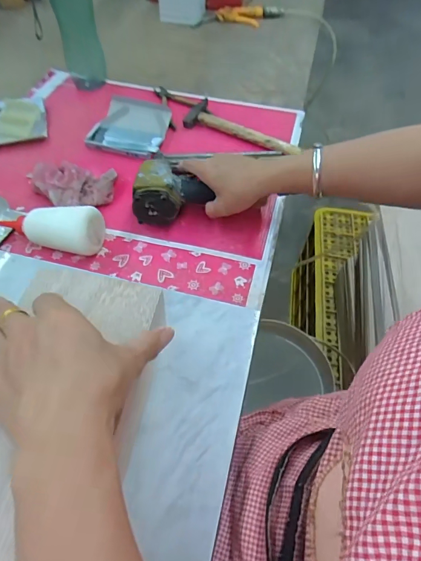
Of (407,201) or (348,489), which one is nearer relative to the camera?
(348,489)

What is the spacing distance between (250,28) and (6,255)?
0.951m

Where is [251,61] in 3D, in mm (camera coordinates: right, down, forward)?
(100, -530, 885)

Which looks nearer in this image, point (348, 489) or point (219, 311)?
point (348, 489)

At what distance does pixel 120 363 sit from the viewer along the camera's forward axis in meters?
0.238

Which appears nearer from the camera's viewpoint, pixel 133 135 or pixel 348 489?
pixel 348 489

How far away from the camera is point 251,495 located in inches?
13.91

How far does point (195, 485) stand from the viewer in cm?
33.3

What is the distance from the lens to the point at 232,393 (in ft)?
1.273

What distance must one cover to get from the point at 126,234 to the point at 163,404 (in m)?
0.264

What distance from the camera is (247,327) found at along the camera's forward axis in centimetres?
43.7

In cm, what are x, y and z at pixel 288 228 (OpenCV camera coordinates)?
(28.7, -19.1, 133.8)

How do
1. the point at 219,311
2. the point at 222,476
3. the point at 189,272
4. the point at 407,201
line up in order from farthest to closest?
the point at 189,272
the point at 219,311
the point at 407,201
the point at 222,476

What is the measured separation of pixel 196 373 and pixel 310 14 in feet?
3.648

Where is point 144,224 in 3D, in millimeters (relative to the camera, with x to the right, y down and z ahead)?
(-96, -82, 533)

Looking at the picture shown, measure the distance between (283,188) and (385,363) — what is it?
29.6 centimetres

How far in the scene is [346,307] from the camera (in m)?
0.847

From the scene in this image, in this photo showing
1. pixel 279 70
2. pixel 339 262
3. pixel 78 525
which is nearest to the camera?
pixel 78 525

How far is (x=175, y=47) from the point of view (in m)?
0.878

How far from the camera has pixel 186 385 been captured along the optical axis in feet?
1.269

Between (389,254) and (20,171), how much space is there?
0.663m

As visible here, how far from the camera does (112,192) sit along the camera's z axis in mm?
575

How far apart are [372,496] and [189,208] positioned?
43.5 cm
